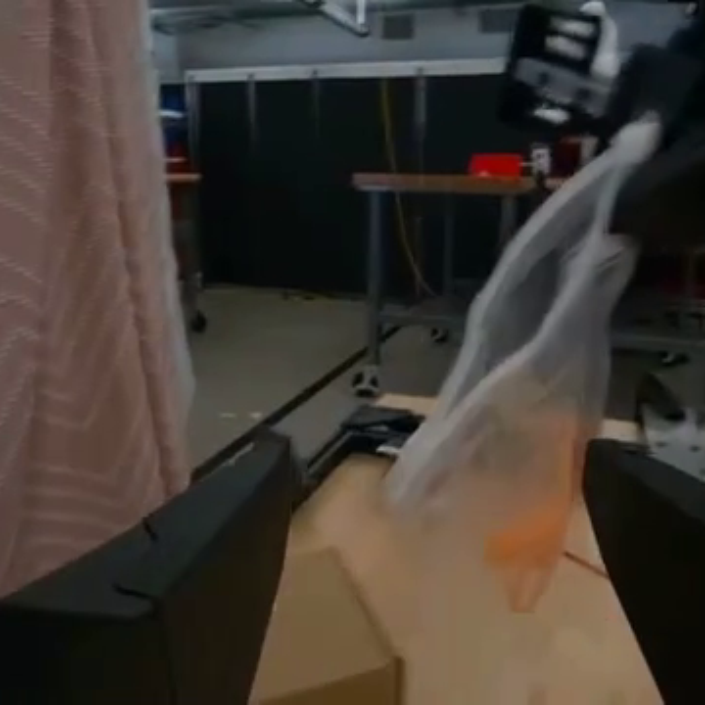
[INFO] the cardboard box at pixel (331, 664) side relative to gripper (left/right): left
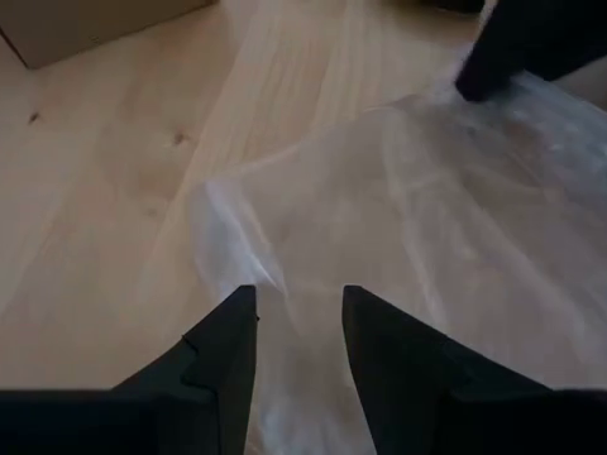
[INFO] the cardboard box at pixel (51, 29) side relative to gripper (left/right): left
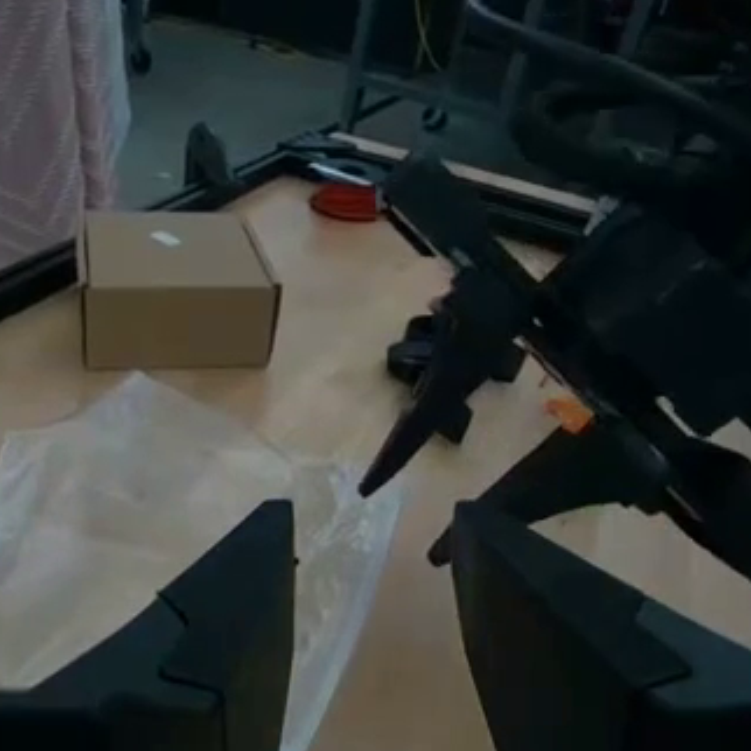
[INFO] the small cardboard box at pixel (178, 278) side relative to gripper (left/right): left
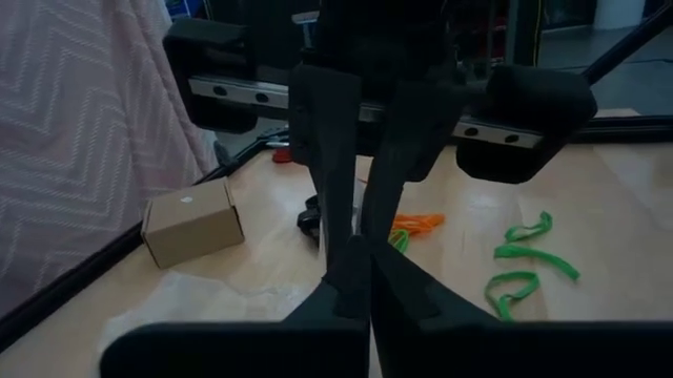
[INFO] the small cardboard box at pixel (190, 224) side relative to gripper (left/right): left
